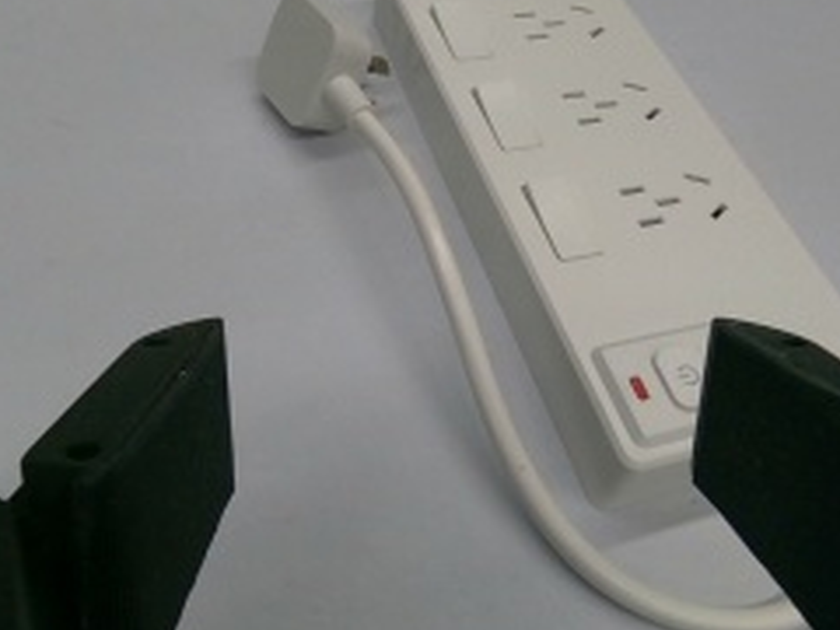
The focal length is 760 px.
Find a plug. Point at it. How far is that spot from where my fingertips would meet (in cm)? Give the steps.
Where the fingertips would meet: at (484, 378), depth: about 11.2 cm
Plug: at (316, 50), depth: about 24.0 cm
Ahead = object depth - fingertip depth = 24.0 - 11.2 = 12.8 cm
Right of the fingertips: about -4.2 cm
Down from the fingertips: about -10.2 cm
Straight-line distance = sqrt(ahead^2 + right^2 + down^2) = sqrt(12.8^2 + (-4.2)^2 + (-10.2)^2) = 16.9 cm
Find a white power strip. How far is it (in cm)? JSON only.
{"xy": [635, 239], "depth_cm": 22.0}
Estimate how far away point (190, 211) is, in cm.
23.9
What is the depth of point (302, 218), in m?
0.242
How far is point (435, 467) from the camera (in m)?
0.201
